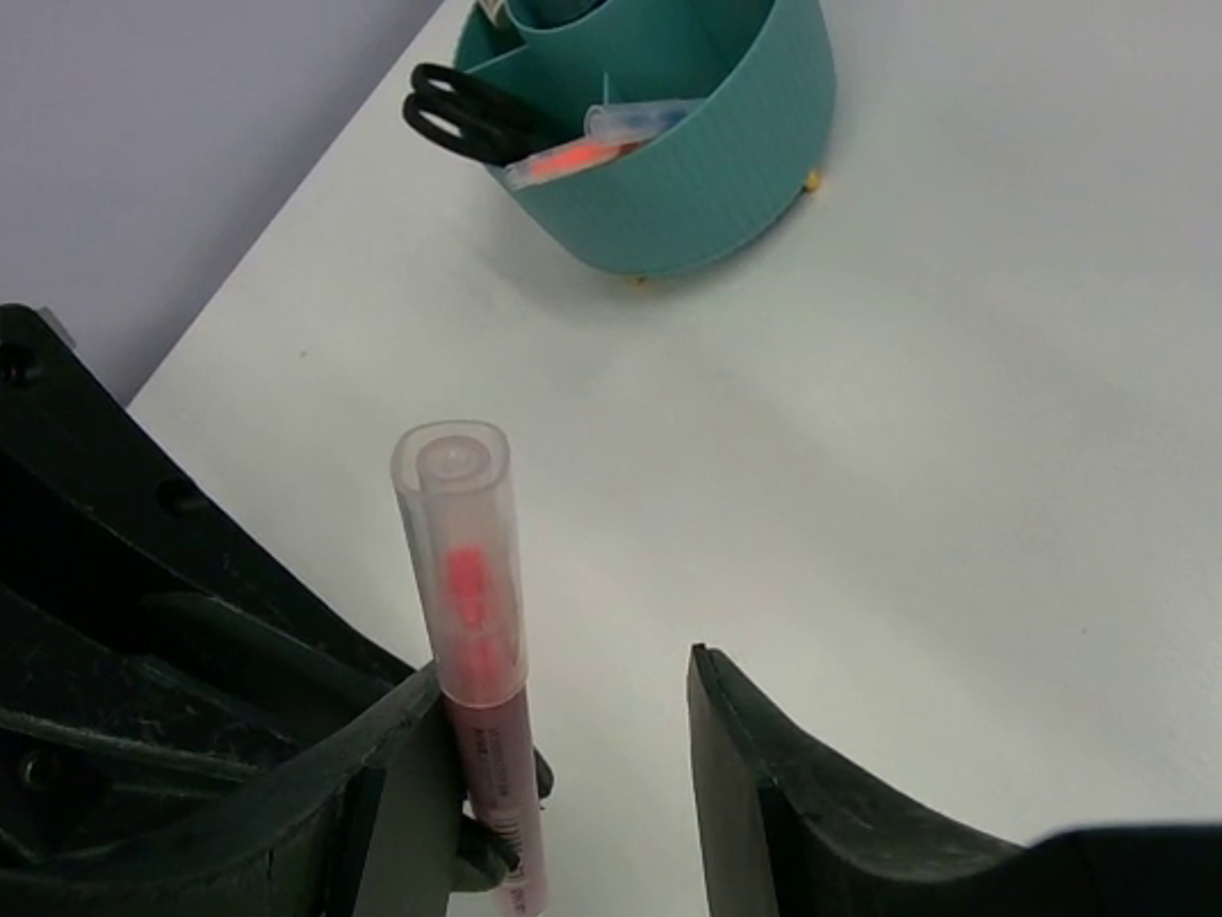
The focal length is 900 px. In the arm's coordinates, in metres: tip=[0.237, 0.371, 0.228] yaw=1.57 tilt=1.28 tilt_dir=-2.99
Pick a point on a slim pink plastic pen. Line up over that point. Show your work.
Slim pink plastic pen: at (452, 466)
Where the gripper would land: (859, 792)
Offset right in the image ≈ 0.018 m, ignoring height (the point only appears left of the landing spot because of the viewpoint)
Offset up in the image ≈ 0.007 m
Image right, in the arm's axes = (cos(yaw), sin(yaw)) = (cos(1.57), sin(1.57)) = (0.001, 1.000)
Image up, in the arm's axes = (-sin(yaw), cos(yaw)) = (-1.000, 0.001)
Move = offset right × image right + offset up × image up = 0.018 × (0.001, 1.000) + 0.007 × (-1.000, 0.001) = (-0.007, 0.018) m
Goal = tip + move = (0.237, 0.371) + (-0.007, 0.018) = (0.230, 0.389) m
Distance to move = √((-0.007)² + 0.018²) = 0.019 m
Lined up before the move (within 0.02 m)? 0.019 < 0.02, so yes
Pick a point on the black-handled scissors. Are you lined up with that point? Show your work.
Black-handled scissors: at (457, 112)
Where the gripper would land: (859, 792)
Offset right in the image ≈ -0.097 m
Offset up in the image ≈ 0.247 m
Image right, in the arm's axes = (cos(yaw), sin(yaw)) = (cos(1.57), sin(1.57)) = (0.001, 1.000)
Image up, in the arm's axes = (-sin(yaw), cos(yaw)) = (-1.000, 0.001)
Move = offset right × image right + offset up × image up = -0.097 × (0.001, 1.000) + 0.247 × (-1.000, 0.001) = (-0.247, -0.097) m
Goal = tip + move = (0.237, 0.371) + (-0.247, -0.097) = (-0.010, 0.274) m
Distance to move = √((-0.247)² + (-0.097)²) = 0.265 m
Lined up (within 0.02 m)? 0.265 ≥ 0.02, so no
